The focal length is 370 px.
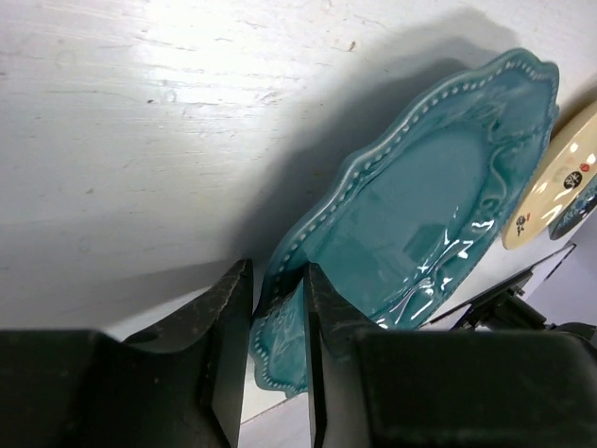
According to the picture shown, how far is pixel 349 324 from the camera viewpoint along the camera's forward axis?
8.3 cm

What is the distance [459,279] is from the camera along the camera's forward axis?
249mm

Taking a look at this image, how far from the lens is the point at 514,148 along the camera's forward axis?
0.194 m

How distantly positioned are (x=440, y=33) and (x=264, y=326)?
0.133 meters

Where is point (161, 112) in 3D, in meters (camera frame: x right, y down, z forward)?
(-0.035, -0.028, 0.094)

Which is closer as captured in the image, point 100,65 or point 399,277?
point 100,65

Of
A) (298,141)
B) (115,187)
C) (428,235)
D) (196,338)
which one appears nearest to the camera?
(196,338)

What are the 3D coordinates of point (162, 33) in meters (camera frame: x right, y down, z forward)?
(-0.031, -0.043, 0.084)

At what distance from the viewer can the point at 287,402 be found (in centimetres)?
28.8

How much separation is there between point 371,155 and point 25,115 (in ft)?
0.323

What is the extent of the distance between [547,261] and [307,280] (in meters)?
0.657

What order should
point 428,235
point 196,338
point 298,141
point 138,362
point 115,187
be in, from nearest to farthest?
1. point 138,362
2. point 196,338
3. point 115,187
4. point 298,141
5. point 428,235

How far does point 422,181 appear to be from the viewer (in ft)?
0.588

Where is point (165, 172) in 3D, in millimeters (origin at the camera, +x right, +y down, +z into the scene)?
(-38, -15, 105)

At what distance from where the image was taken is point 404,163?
163 millimetres

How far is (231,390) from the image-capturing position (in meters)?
0.101

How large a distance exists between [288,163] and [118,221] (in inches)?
2.33

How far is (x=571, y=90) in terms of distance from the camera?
0.248 m

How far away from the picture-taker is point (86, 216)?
99mm

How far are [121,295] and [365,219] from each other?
10.3 cm

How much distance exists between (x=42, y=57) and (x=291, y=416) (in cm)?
32.0

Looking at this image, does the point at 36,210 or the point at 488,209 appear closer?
the point at 36,210

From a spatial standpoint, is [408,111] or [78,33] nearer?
[78,33]
